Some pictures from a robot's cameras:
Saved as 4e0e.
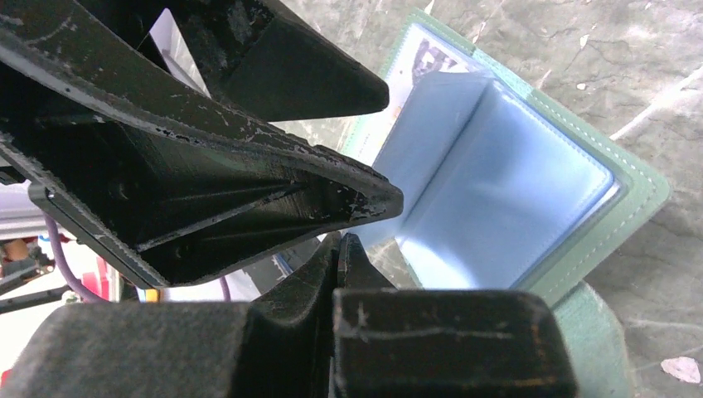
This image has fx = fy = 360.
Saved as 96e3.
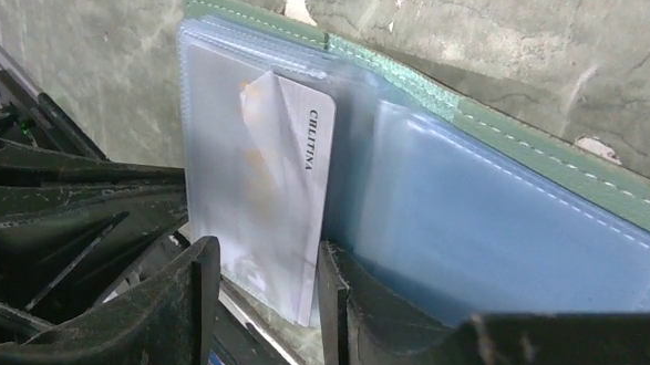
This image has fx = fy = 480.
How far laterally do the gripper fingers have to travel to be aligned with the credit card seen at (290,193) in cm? Right: 0.7 cm.
